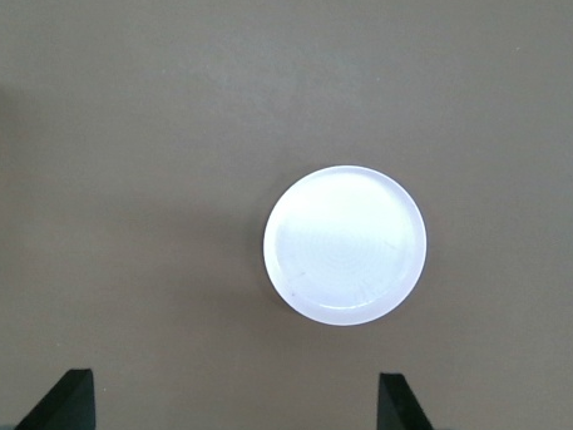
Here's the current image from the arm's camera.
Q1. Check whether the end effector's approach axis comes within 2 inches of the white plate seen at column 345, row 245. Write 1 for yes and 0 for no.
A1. 0

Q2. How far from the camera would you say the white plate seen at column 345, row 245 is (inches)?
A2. 22.1

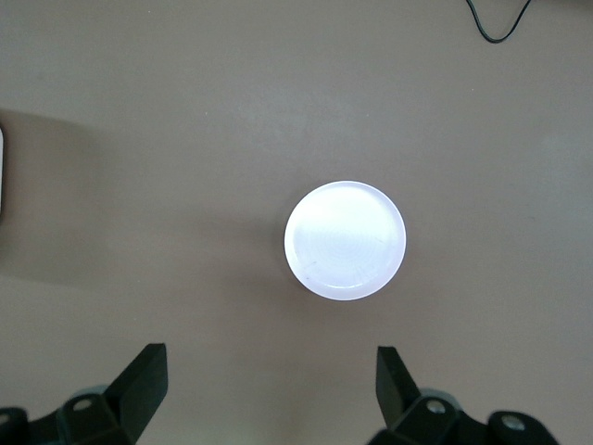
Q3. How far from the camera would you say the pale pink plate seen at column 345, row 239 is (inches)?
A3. 21.9

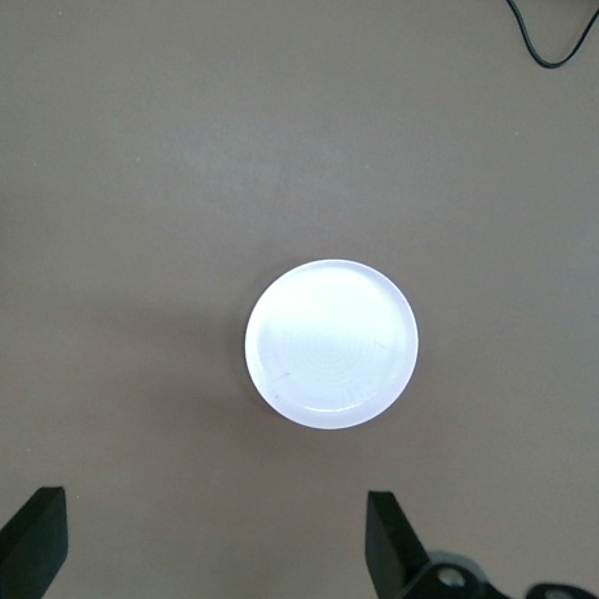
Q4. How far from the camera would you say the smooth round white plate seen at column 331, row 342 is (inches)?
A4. 22.0

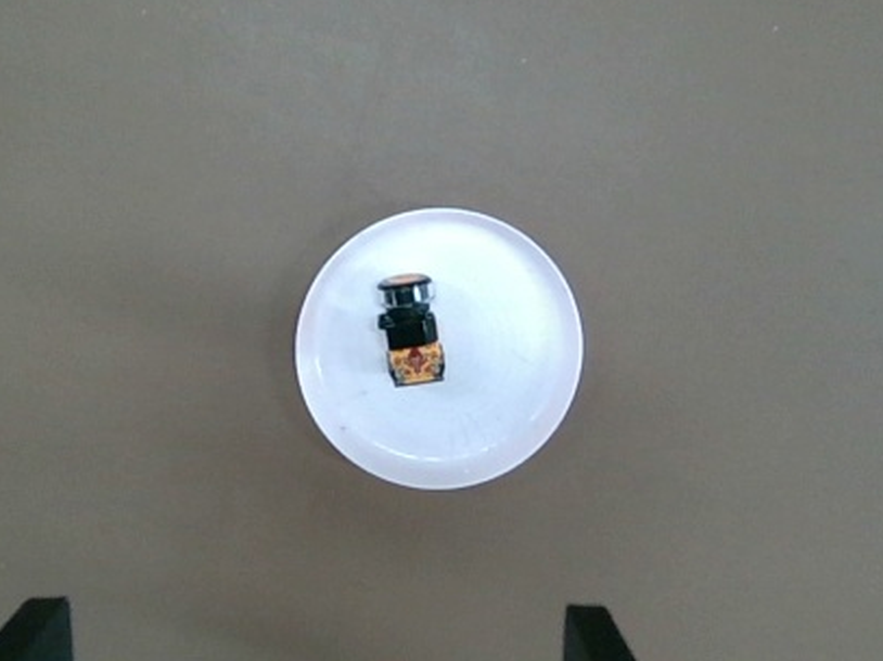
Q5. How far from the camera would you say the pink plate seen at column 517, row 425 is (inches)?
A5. 22.1

